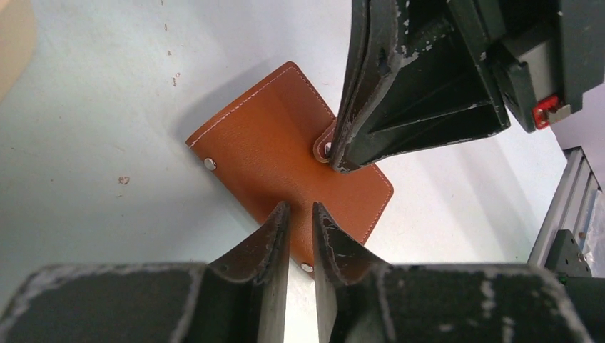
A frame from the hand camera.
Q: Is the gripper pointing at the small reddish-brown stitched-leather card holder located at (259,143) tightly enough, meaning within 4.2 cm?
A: yes
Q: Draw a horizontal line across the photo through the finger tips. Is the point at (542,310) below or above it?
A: below
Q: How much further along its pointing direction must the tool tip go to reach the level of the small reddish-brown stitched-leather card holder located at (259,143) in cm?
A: 3 cm
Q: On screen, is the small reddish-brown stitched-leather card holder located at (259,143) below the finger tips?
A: no
